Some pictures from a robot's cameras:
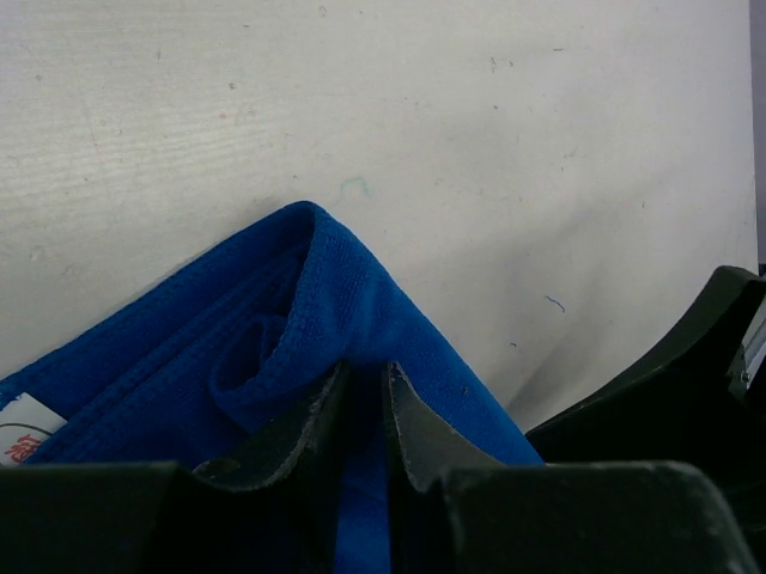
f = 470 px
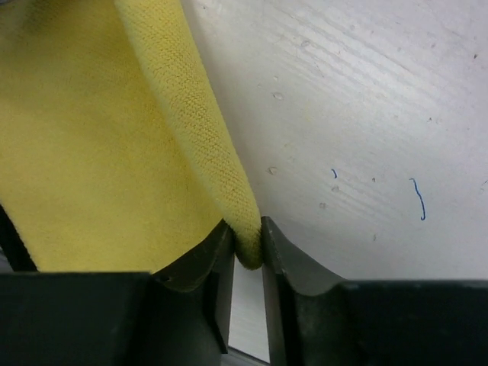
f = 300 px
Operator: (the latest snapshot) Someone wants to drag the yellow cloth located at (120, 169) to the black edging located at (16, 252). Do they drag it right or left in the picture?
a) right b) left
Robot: b
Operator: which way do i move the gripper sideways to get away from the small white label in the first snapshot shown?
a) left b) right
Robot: b
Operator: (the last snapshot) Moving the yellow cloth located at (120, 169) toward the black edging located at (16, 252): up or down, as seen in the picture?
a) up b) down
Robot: b
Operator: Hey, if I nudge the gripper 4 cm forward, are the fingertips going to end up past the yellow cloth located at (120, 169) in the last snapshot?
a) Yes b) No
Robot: a
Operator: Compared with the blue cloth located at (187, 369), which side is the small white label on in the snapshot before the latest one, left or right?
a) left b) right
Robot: a
